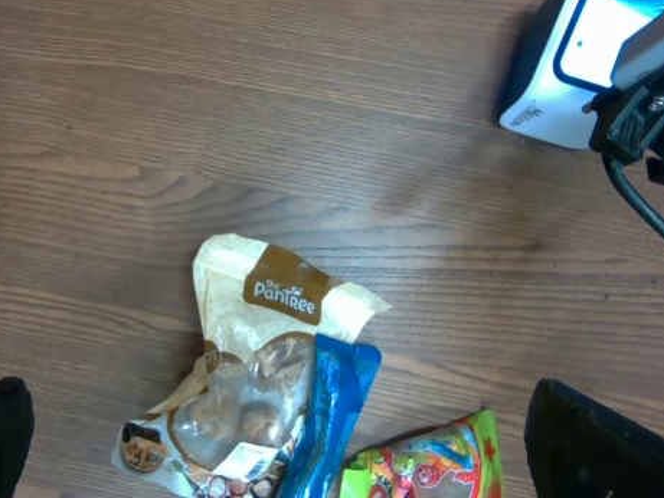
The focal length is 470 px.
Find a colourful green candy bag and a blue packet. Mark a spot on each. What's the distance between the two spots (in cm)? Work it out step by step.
Colourful green candy bag: pixel (441, 464), depth ≈ 36.8 cm
Blue packet: pixel (346, 361), depth ≈ 37.8 cm
Difference in the image plane ≈ 10.8 cm
Depth difference = 37.8 - 36.8 = 1.0 cm
Straight-line distance = √(difference in the image plane² + depth difference²) = √(10.8² + 1.0²) = 10.8 cm
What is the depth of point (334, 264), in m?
0.413
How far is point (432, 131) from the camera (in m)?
0.423
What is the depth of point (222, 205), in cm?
41.4
